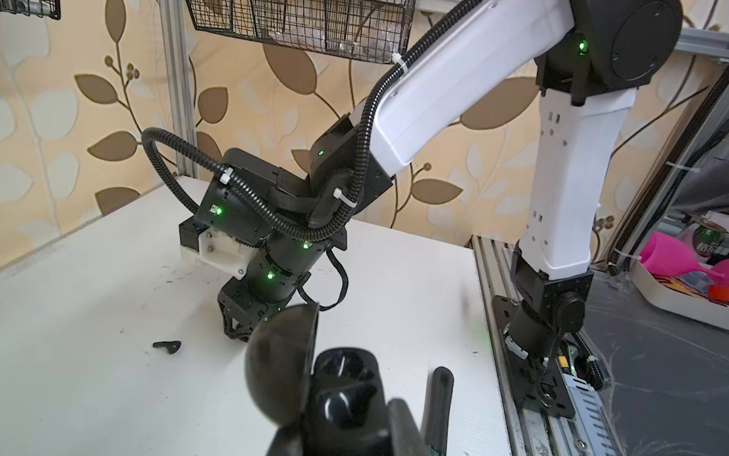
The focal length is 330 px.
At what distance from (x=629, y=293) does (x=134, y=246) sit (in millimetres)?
917

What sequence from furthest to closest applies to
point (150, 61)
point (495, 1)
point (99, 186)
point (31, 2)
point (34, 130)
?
point (150, 61) > point (99, 186) > point (34, 130) > point (31, 2) > point (495, 1)

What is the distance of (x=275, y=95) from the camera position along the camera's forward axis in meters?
0.727

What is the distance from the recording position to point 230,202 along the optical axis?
284mm

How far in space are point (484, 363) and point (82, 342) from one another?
1.670 feet

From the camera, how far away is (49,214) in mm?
518

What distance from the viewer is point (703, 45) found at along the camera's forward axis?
0.549m

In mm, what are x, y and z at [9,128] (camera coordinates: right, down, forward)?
(-508, -132, 442)

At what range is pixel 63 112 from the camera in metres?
0.510

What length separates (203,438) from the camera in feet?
1.021

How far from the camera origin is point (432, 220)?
30.67 inches

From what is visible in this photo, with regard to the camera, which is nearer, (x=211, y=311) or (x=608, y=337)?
(x=211, y=311)

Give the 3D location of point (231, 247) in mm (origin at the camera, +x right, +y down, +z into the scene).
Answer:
(-148, 20, 356)

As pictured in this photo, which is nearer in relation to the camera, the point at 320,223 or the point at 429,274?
the point at 320,223

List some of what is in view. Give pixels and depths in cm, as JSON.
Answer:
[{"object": "black charging case", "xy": [339, 396], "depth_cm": 7.7}]

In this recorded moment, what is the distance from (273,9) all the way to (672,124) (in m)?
0.750

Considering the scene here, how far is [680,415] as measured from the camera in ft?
1.447

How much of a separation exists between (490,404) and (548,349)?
0.362 ft
